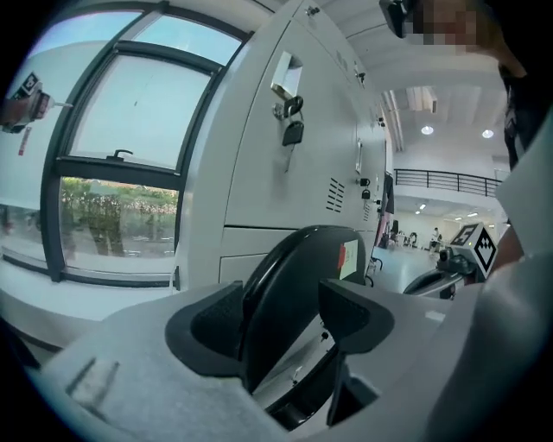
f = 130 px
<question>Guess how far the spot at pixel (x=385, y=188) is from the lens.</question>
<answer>129.6 cm</answer>
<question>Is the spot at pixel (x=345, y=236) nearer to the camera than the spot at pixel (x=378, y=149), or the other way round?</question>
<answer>the spot at pixel (x=345, y=236)</answer>
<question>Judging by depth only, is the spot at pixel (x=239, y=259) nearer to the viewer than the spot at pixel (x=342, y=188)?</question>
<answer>yep</answer>
